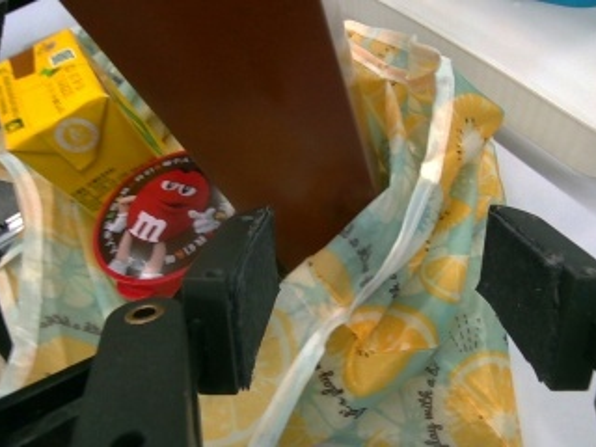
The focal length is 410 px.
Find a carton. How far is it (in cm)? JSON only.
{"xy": [77, 135], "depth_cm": 15.8}
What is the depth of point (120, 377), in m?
0.05
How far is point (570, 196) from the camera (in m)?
0.22
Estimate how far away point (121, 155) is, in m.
0.17
